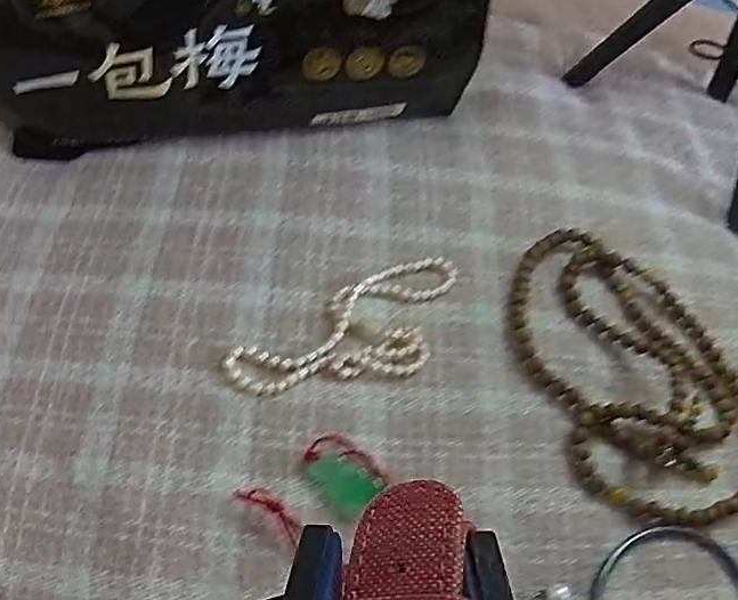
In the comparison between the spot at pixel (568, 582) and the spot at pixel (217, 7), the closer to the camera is the spot at pixel (568, 582).
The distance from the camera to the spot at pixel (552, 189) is 34.2 cm.
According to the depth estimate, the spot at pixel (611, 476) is 25.1 cm from the camera.
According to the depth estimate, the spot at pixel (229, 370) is 25.9 cm from the camera.
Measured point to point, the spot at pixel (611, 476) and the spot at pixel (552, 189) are 15.3 cm apart.
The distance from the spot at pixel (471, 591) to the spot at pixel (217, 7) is 26.8 cm.
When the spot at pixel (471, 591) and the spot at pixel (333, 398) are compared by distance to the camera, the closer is the spot at pixel (471, 591).
